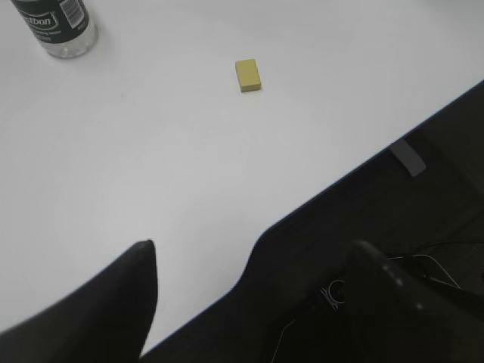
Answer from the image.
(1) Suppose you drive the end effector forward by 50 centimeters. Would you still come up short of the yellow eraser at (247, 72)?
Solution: no
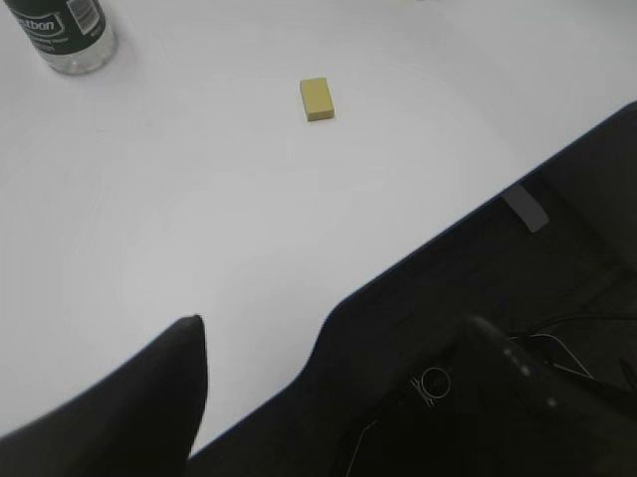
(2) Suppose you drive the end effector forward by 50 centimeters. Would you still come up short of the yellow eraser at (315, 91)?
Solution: no
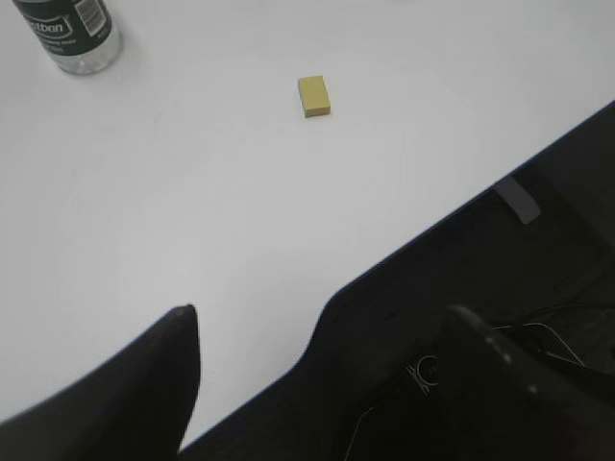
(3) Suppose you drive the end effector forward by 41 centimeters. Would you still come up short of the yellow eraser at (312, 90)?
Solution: no
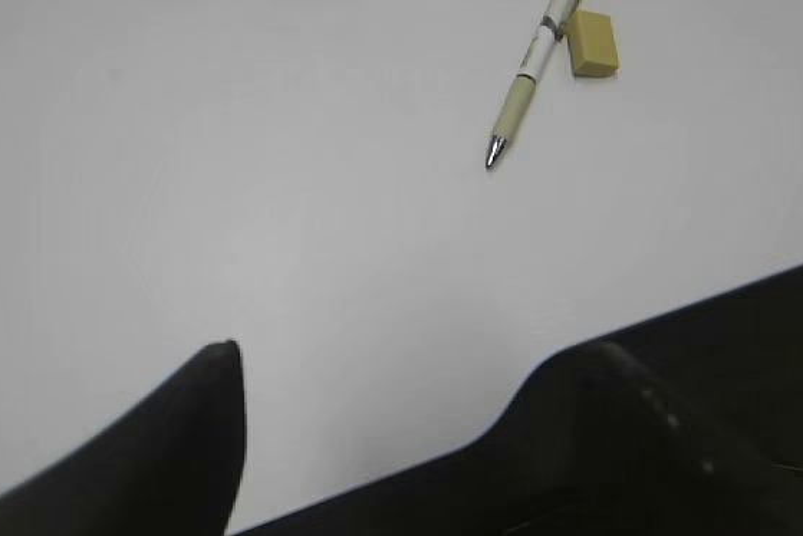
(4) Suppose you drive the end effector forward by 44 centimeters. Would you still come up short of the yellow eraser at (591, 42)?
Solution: no
